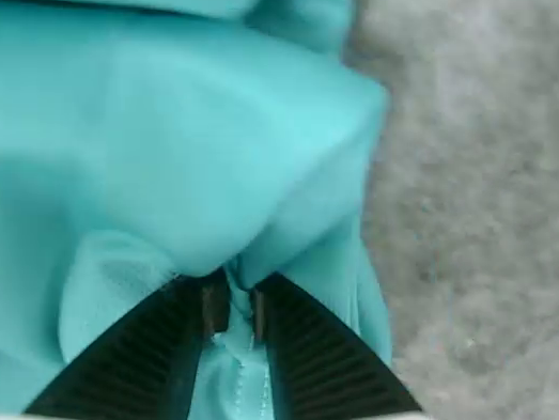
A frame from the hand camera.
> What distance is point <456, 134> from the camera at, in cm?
Maybe 10.8 centimeters.
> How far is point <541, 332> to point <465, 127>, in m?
About 0.069 meters.
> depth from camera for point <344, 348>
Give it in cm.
I'd estimate 9.7 centimeters.
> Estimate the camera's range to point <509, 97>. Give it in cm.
Depth: 10.3 centimeters.
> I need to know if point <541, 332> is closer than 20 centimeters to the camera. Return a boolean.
true
